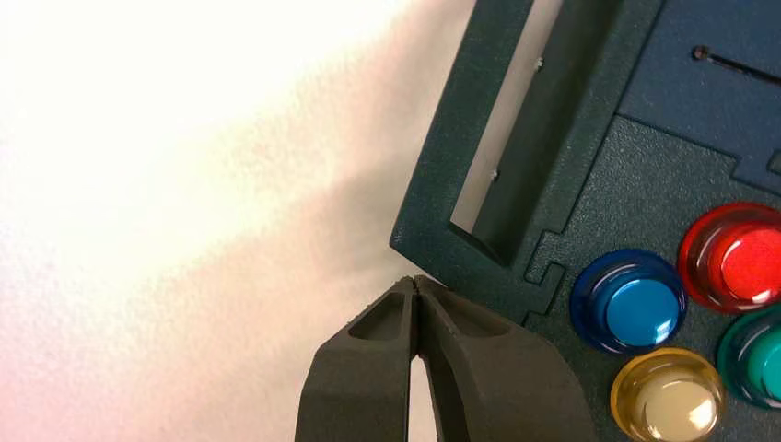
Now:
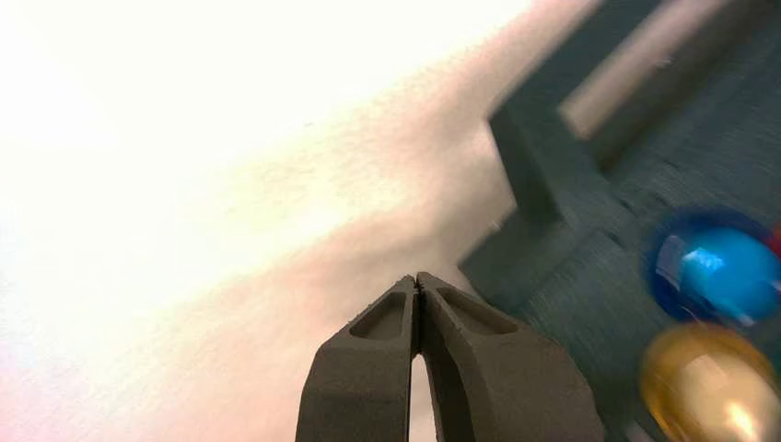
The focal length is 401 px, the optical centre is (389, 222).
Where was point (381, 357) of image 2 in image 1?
on the gripper
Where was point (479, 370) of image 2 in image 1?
on the gripper
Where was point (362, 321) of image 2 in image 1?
on the gripper
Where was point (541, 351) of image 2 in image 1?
on the gripper
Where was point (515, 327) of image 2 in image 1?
on the gripper
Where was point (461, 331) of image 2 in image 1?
on the gripper
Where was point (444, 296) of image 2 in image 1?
on the gripper
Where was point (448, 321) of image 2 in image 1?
on the gripper
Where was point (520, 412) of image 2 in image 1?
on the gripper
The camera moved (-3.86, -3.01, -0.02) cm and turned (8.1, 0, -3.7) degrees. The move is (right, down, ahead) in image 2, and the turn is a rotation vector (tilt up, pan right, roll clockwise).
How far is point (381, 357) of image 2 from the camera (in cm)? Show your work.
In image 1: it moves with the camera, so can't triangulate
Depth ≈ 8.0 cm
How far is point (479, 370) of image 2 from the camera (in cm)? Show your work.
In image 1: it moves with the camera, so can't triangulate
Depth ≈ 7.5 cm
